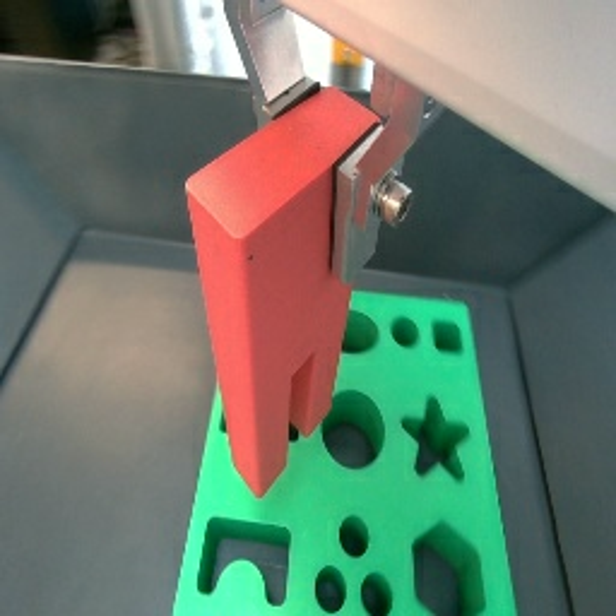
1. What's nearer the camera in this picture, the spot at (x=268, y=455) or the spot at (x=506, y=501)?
spot at (x=268, y=455)
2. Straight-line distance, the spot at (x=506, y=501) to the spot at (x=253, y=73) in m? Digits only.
0.341
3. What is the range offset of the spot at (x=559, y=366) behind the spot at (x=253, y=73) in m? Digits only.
0.239
